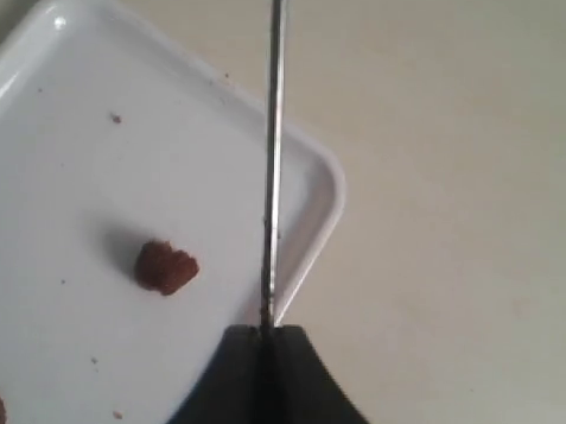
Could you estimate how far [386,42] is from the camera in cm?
35.3

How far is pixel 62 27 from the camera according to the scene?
310 millimetres

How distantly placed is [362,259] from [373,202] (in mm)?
33

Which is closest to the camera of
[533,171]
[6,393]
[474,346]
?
[6,393]

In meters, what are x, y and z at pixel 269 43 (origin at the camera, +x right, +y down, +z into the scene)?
(-0.008, -0.097, 0.337)

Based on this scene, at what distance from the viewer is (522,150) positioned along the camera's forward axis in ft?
1.181

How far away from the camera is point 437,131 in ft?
1.149

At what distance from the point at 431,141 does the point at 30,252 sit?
0.754 ft

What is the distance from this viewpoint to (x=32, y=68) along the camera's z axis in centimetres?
30.4

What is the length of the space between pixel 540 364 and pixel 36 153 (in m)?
0.299

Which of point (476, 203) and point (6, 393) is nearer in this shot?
point (6, 393)

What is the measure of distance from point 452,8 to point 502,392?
228 millimetres

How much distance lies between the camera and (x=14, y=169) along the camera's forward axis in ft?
0.963

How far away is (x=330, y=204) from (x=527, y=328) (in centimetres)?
13.4

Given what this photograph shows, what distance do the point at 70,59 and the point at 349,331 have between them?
209 mm

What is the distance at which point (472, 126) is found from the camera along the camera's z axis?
35.6 centimetres

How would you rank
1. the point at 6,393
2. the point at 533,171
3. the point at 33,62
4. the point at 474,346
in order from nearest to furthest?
1. the point at 6,393
2. the point at 33,62
3. the point at 474,346
4. the point at 533,171

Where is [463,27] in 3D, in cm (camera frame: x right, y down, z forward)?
(11.1, -11.3, 36.5)

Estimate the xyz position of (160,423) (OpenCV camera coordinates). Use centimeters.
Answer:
(-6.1, 10.5, 29.1)

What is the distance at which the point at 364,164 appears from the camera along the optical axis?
337mm

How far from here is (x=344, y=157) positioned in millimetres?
335

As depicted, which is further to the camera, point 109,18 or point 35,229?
point 109,18

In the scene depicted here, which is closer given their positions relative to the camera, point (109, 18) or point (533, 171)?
point (109, 18)
